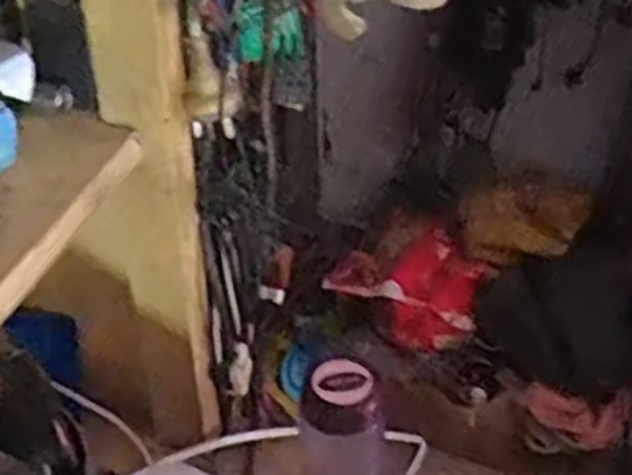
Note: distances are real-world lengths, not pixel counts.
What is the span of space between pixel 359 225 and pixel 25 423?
1911 millimetres

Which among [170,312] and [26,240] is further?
[170,312]

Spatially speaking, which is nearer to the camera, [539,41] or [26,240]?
[26,240]

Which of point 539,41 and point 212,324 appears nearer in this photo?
point 212,324

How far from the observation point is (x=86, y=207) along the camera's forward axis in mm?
559

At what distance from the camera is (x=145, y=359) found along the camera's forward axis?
2.736ft

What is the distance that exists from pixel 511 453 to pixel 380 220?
854 mm

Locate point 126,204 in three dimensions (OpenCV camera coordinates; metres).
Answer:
(-0.140, -0.024, 0.671)

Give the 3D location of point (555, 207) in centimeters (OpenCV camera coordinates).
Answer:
(49.5, -6.2, 186.1)

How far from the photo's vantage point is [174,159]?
0.65 metres

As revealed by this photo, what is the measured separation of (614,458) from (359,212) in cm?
101.3

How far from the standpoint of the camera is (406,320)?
1701 millimetres

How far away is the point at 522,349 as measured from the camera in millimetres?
1810

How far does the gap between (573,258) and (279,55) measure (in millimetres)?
1319

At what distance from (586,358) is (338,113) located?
2.899ft

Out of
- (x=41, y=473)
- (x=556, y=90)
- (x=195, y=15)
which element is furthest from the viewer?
(x=556, y=90)

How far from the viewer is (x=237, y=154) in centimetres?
73.4

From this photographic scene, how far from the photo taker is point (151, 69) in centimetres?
59.4

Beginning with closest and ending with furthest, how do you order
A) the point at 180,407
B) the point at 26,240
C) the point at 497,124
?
the point at 26,240, the point at 180,407, the point at 497,124

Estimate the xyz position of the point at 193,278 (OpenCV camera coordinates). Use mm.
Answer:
(-97, 32, 715)

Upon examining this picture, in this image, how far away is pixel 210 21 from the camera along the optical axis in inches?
23.41

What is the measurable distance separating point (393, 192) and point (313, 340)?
1.834 feet

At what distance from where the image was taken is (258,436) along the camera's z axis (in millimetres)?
835
